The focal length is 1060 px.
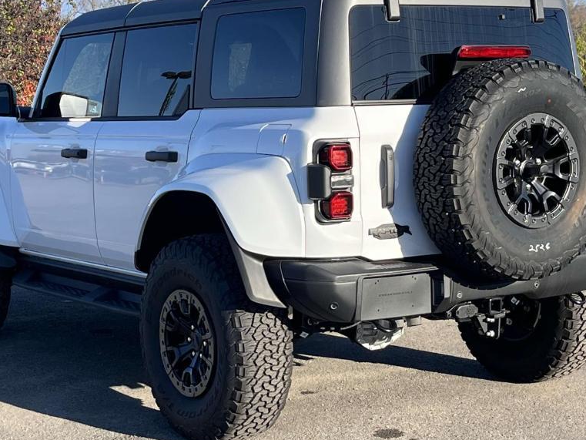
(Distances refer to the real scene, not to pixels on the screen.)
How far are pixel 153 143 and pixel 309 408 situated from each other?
1527mm

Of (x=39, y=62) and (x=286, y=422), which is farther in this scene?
(x=39, y=62)

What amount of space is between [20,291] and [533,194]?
5308mm

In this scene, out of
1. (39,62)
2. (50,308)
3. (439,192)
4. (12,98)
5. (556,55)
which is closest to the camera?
(439,192)

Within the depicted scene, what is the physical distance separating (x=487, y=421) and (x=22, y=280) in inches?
119

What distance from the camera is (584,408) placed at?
5.27 m

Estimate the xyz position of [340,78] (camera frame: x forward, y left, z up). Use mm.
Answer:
(4473, -202, 596)

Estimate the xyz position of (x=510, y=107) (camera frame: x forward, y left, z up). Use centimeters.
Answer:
(434, -89, 46)

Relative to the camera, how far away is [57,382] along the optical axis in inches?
229

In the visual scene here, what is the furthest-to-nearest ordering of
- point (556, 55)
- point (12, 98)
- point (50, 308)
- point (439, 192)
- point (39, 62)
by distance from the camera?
point (39, 62) → point (50, 308) → point (12, 98) → point (556, 55) → point (439, 192)

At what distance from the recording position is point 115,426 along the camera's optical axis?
198 inches

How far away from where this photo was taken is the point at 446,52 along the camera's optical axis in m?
4.82

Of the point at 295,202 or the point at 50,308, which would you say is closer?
the point at 295,202

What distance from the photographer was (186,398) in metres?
4.83

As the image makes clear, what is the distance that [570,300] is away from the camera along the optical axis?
5.39 meters

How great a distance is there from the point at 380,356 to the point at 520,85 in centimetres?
248

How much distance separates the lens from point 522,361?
5.65m

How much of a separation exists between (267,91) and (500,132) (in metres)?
1.08

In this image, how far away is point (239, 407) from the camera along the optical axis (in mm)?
4569

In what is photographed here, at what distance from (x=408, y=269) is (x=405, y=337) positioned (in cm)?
251

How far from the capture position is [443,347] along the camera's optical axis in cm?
660

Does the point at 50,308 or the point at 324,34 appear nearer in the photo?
the point at 324,34

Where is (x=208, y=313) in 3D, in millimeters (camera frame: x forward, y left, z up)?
(4704, 376, -414)
